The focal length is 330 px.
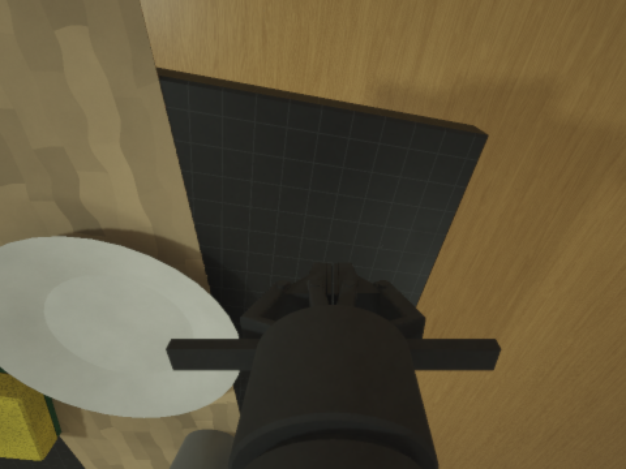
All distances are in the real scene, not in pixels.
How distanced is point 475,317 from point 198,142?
5.002 ft

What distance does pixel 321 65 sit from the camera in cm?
93.8

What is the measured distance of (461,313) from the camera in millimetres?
1425

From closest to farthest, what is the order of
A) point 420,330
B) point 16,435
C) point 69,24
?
point 420,330 → point 69,24 → point 16,435

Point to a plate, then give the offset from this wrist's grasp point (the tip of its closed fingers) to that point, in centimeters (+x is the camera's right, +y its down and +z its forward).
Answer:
[94,325], offset (-19.3, 5.5, 11.8)

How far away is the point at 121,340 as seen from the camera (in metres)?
0.299

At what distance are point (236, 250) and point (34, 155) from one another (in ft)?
0.446

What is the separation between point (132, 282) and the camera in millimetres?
263

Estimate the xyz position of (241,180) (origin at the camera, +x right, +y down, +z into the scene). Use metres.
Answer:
(-0.045, -0.036, 0.220)

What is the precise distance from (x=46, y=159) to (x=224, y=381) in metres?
0.217

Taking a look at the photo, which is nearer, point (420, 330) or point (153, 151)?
point (420, 330)

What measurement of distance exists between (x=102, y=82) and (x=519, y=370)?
200.6 cm

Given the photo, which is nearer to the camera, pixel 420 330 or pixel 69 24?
pixel 420 330

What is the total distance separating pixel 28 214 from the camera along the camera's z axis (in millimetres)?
239

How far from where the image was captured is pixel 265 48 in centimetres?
92.3

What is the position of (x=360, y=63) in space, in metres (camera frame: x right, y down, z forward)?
(0.140, -0.486, 0.930)

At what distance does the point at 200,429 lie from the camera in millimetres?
381

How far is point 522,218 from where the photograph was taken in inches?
46.00
